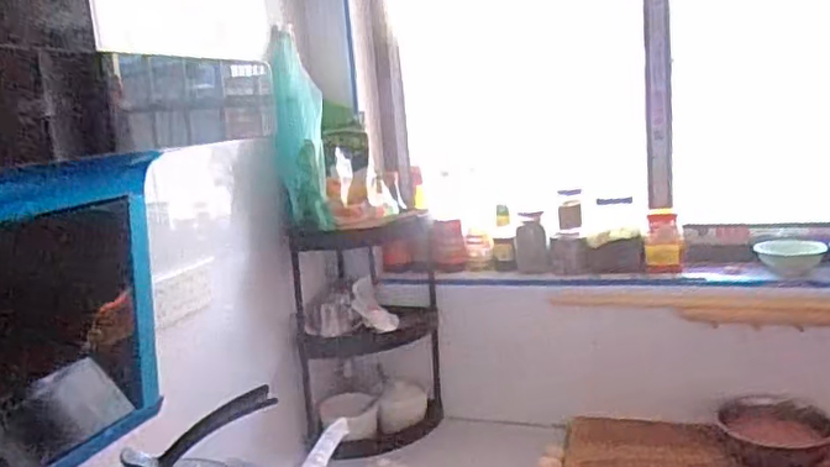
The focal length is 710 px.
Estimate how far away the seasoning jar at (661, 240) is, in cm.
155.4
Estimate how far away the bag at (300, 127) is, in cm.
147.0
